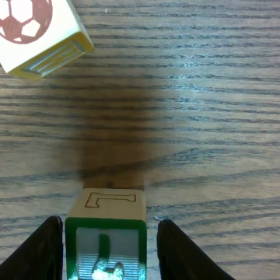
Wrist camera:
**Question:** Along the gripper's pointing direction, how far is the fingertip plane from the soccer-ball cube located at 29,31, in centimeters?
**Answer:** about 1.6 centimetres

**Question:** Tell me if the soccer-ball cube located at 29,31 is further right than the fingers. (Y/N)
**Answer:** N

